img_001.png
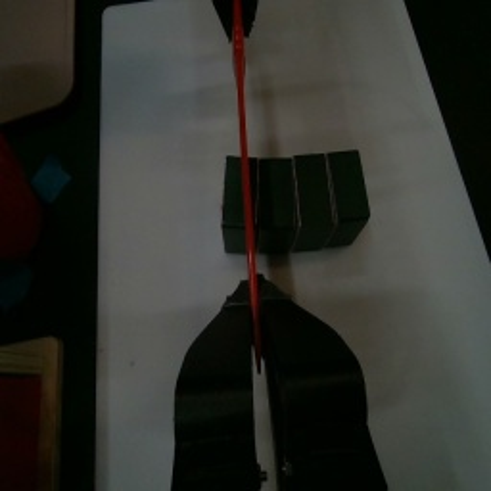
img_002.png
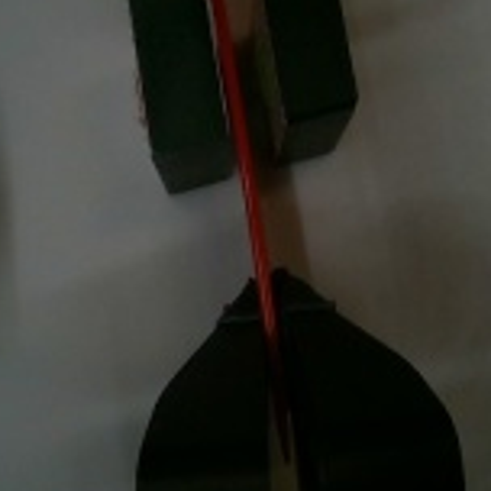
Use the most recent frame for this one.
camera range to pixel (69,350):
13.1 centimetres
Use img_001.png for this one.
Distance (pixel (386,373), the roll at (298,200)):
8.8 centimetres
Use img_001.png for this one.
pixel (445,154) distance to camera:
19.5 centimetres
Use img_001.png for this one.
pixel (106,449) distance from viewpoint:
15.5 centimetres
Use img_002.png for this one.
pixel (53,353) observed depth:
13.0 centimetres
